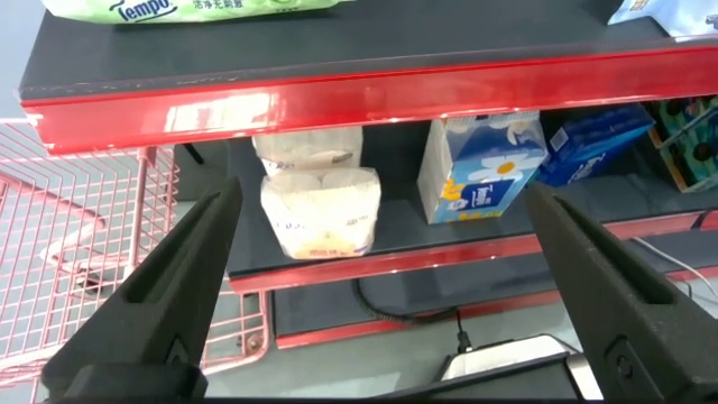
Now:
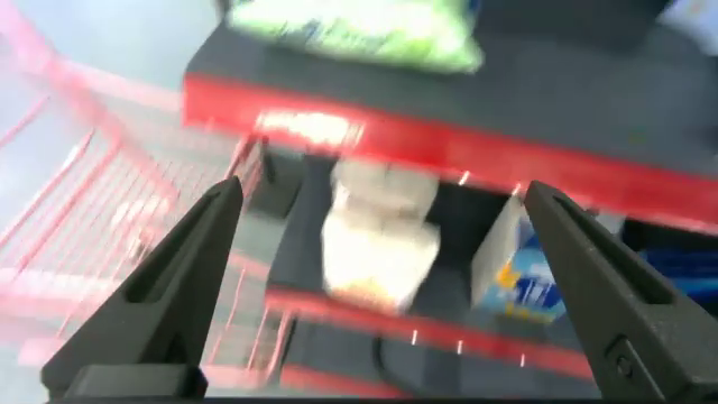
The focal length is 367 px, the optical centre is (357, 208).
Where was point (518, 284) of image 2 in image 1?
[464, 193]
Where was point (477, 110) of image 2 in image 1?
[371, 42]
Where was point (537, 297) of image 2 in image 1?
[484, 199]
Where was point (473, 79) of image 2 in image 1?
[357, 7]
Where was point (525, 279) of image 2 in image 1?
[468, 187]
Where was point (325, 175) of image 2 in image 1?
[248, 146]
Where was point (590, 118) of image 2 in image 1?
[485, 17]
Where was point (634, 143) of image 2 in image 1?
[532, 32]
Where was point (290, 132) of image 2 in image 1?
[178, 127]
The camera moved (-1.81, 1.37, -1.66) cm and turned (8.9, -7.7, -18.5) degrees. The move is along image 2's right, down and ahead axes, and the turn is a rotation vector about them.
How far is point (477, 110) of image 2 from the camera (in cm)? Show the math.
In image 1: (371, 42)
Lens distortion: small
With the camera's turn undone = (371, 42) rotated by (-8.9, 7.7, 18.5) degrees = (460, 123)
Shift in x = 460 − 477 = -17 px
Pixels from centre = 460 − 357 = 103 px
Depth = (focal length × move right − pixels from centre × move ahead) / shift = (367 × (-1.81) − 103 × (-1.66)) / (-17) = (-664.27 − (-170.98)) / (-17) = -493.29 / (-17) = 29.0 cm
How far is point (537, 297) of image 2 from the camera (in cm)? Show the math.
In image 1: (484, 199)
Lens distortion: small
With the camera's turn undone = (484, 199) rotated by (-8.9, 7.7, 18.5) degrees = (531, 309)
Shift in y = 309 − 297 = 12 px
Pixels from centre = 309 − 208 = 101 px
Depth = (focal length × move down − pixels from centre × move ahead) / shift = (367 × 1.37 − 101 × (-1.66)) / 12 = (502.79 − (-167.66)) / 12 = 670.45 / 12 = 55.9 cm
